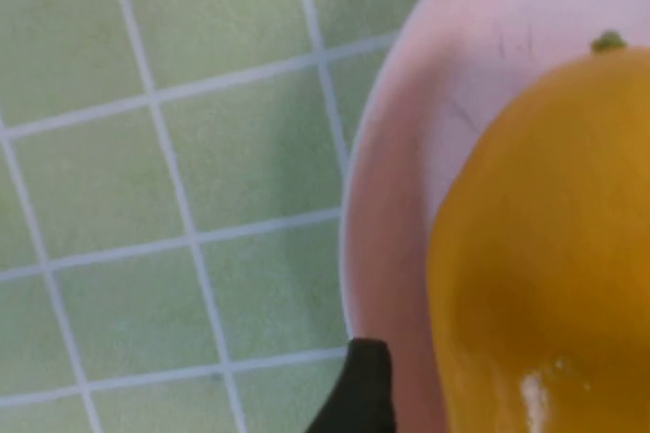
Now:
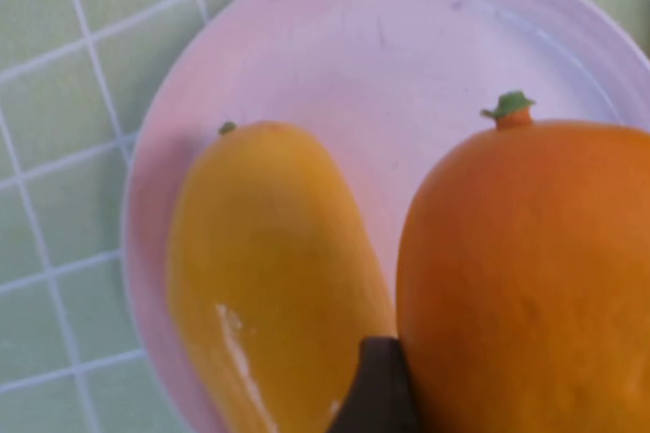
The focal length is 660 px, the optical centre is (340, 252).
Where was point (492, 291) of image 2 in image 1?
out of view
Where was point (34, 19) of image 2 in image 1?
out of view
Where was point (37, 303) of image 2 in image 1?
[172, 276]
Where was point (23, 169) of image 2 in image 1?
[159, 86]
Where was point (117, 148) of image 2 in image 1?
[312, 67]
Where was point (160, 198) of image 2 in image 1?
[393, 149]
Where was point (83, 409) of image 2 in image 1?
[231, 420]
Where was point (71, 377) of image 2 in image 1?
[216, 378]
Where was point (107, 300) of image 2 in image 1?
[277, 281]
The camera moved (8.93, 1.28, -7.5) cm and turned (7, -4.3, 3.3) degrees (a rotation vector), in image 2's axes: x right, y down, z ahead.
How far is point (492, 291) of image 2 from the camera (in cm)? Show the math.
In image 1: out of view, so can't triangulate
Depth ≈ 8.9 cm
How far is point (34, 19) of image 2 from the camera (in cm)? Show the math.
In image 1: out of view, so can't triangulate
Depth ≈ 25.9 cm
